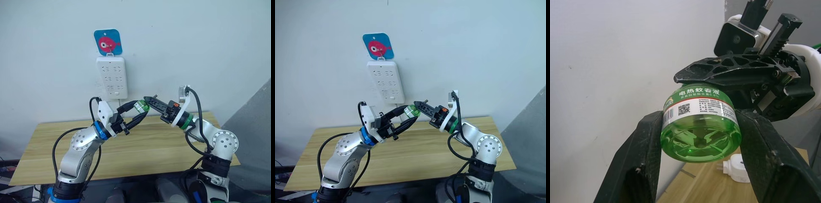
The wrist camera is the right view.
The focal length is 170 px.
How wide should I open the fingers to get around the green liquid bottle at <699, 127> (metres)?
0.037 m

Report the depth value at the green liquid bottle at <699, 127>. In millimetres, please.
76 mm

